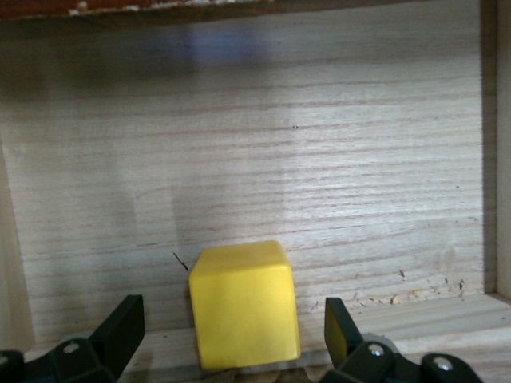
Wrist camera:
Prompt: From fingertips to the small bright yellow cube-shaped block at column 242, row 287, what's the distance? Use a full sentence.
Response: The straight-line distance between the gripper tips and the small bright yellow cube-shaped block at column 242, row 287 is 0.9 in.

